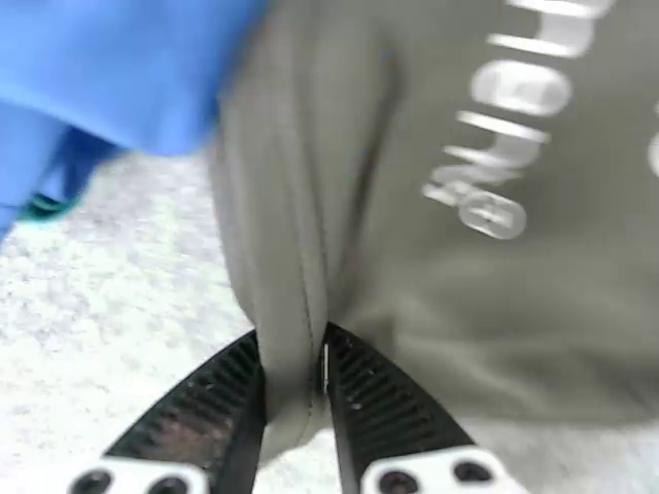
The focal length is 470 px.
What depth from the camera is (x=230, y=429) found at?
3.31 inches

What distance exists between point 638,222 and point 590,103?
0.035 meters

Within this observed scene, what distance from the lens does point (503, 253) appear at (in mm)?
127

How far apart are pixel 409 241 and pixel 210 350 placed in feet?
0.276

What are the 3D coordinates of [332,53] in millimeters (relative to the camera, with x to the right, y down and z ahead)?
(3, -42, 105)

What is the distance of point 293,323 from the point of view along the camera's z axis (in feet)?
0.399

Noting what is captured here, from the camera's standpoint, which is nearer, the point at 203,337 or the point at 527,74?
the point at 527,74

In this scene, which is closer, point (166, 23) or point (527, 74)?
point (166, 23)

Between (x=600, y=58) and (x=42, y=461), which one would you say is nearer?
(x=600, y=58)

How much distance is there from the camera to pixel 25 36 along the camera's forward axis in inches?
2.82

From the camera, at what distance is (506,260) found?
128mm

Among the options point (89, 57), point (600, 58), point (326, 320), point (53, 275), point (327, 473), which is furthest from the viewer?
point (327, 473)

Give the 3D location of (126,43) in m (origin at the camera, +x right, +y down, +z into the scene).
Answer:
(-0.032, -0.033, 0.079)

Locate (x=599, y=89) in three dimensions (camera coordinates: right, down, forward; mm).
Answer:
(63, -34, 106)

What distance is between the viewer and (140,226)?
138 mm

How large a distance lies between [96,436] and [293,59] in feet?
0.572

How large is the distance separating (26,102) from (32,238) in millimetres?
74

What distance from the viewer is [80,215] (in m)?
0.136

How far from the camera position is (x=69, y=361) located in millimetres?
169

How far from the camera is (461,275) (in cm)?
12.9

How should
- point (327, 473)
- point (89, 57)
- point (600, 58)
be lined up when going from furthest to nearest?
point (327, 473) > point (600, 58) > point (89, 57)

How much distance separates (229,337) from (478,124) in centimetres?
10.6

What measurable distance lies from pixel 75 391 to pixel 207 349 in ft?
0.187
